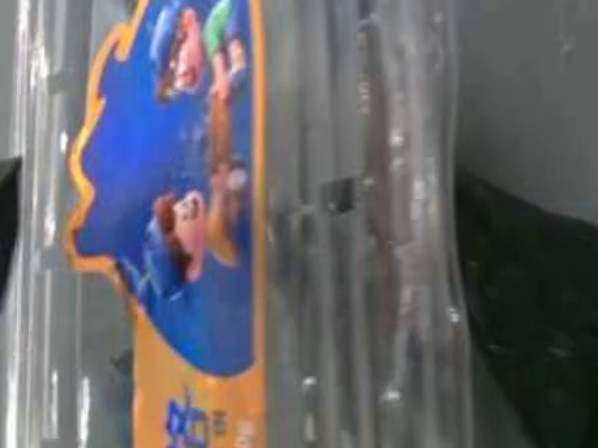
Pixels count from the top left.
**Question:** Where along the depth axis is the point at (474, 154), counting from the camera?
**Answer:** Around 0.128 metres

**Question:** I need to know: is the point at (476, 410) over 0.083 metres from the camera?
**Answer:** Yep

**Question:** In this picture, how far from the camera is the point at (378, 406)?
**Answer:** Around 0.128 metres

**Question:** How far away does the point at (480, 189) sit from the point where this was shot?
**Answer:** Around 0.120 metres

